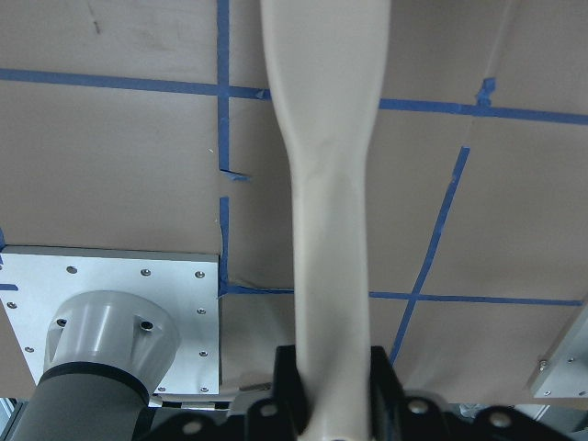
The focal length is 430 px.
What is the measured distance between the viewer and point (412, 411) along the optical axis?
0.364 feet

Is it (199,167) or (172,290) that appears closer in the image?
(199,167)

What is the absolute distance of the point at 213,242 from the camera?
1.565 feet

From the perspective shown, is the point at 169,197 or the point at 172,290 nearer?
the point at 169,197

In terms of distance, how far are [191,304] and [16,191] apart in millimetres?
220

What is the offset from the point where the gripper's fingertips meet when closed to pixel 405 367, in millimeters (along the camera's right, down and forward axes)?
(149, 158, 470)

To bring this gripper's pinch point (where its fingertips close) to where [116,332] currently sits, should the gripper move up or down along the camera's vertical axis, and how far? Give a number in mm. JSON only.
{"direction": "down", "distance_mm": 64}

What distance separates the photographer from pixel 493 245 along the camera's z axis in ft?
1.65

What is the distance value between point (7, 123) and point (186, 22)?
193 mm

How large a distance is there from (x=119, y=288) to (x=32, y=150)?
176mm

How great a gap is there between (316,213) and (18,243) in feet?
1.49

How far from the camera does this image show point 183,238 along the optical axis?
1.549 feet

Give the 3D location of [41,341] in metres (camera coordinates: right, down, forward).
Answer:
(-0.323, 0.151, 0.540)

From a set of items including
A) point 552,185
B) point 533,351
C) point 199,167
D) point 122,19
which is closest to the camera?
point 122,19

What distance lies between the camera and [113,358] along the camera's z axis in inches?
17.85

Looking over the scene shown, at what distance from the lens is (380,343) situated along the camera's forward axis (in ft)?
1.95

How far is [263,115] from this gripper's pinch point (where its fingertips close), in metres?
0.29

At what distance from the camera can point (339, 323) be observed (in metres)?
0.13

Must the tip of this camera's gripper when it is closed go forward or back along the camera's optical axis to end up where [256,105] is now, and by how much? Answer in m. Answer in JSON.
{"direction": "forward", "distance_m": 0.231}

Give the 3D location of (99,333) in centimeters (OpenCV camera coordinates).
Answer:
(-21.4, 12.2, 46.3)

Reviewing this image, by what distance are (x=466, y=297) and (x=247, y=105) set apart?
1.210ft

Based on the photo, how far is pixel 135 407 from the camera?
0.44 m

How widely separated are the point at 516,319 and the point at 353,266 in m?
0.54

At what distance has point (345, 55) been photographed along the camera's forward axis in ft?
0.41

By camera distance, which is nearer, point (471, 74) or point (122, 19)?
point (122, 19)

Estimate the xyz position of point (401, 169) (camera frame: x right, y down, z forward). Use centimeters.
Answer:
(10.7, -5.4, 43.7)

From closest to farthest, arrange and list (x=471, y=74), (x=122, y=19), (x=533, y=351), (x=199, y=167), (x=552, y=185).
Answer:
(x=122, y=19) < (x=471, y=74) < (x=199, y=167) < (x=552, y=185) < (x=533, y=351)
